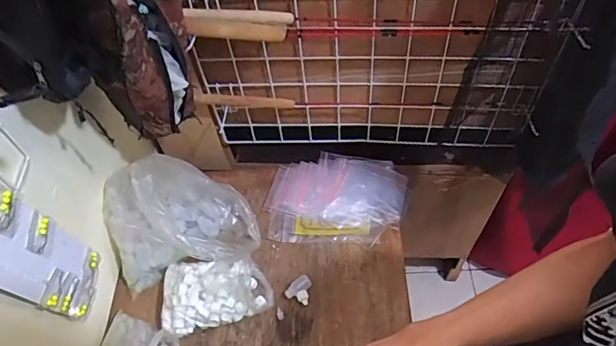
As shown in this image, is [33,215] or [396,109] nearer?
[33,215]

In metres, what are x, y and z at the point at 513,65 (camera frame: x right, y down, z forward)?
(0.333, -0.174, 0.732)

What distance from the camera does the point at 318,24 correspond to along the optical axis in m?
0.708

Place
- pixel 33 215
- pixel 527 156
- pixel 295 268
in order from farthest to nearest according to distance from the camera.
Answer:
pixel 527 156 > pixel 295 268 > pixel 33 215

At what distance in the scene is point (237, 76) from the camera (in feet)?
2.672

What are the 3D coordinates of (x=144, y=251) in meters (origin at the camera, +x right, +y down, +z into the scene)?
(-0.267, 0.130, 0.755)

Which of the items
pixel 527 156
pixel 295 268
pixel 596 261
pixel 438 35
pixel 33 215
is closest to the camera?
pixel 596 261

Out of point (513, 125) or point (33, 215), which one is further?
point (513, 125)

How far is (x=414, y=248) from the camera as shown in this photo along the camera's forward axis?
1.324 meters

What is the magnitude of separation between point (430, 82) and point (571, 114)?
235 millimetres

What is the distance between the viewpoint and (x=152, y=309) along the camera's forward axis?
74.0cm

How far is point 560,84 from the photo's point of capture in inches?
28.07

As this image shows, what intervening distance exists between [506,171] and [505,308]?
59.1 centimetres

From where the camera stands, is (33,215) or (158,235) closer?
(33,215)

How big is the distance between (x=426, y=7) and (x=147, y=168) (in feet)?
1.601

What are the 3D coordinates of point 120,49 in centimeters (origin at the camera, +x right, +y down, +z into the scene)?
(-21.2, -14.0, 54.0)

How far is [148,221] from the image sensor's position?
29.24 inches

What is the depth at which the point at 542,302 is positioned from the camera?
428 millimetres

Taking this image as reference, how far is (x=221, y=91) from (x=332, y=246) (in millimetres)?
344

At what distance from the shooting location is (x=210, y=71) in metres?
0.811

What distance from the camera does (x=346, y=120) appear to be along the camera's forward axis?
2.928ft

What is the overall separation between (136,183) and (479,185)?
28.26 inches

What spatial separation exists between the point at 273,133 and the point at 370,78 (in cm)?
24.0
